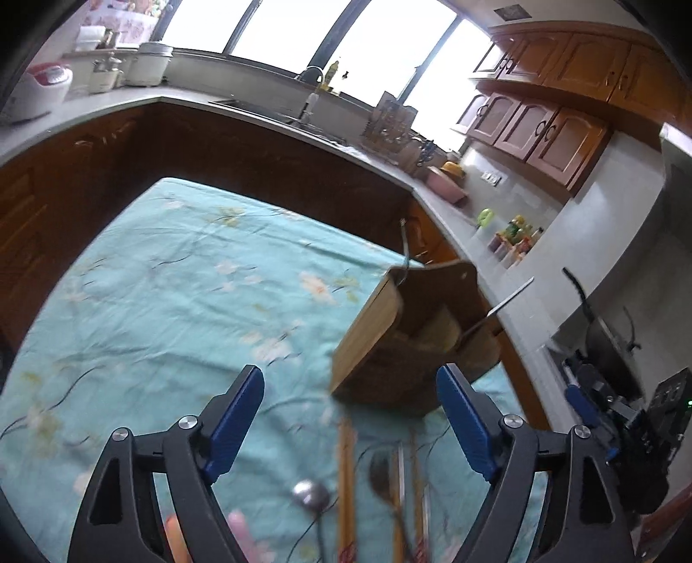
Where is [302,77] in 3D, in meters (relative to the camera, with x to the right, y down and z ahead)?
(-0.297, -1.446, 1.312)

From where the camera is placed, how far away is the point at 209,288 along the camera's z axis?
0.32 meters

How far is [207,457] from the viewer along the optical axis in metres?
0.06

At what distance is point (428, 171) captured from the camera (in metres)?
1.73

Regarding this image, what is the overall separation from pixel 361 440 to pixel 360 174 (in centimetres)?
131.2

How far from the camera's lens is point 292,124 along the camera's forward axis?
1355 mm

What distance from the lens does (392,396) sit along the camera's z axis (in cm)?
31.4

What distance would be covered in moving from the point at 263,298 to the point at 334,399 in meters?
0.17

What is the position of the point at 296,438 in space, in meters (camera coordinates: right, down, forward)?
(-0.053, 0.143, 0.249)

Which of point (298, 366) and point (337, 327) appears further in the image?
point (337, 327)

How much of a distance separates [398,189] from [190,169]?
1148 millimetres

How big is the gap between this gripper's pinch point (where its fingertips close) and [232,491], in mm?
176

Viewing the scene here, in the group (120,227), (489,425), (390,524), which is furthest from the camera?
(120,227)

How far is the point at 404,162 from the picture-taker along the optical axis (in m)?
1.70

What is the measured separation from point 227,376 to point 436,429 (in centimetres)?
28.8

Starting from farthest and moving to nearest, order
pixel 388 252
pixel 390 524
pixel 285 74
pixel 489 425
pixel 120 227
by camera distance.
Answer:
pixel 285 74, pixel 388 252, pixel 120 227, pixel 390 524, pixel 489 425

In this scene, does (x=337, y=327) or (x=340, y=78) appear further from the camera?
(x=340, y=78)

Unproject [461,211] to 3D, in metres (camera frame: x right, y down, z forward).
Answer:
(0.807, -0.619, 1.734)

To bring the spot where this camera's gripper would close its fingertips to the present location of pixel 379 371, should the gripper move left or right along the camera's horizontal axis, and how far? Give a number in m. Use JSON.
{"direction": "right", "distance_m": 0.033}

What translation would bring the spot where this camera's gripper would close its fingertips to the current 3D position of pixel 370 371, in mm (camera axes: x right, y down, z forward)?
(24, 41, 145)

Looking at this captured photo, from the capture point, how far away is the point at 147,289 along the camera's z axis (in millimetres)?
269

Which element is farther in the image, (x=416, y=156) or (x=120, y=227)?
(x=416, y=156)

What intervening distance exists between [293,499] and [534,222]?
158.3cm

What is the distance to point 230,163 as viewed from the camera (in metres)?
1.17

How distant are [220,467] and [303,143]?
1.38 m

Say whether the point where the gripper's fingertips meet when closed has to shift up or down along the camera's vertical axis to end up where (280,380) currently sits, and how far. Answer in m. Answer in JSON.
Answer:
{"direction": "down", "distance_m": 0.057}

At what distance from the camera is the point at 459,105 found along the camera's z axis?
5.305 ft
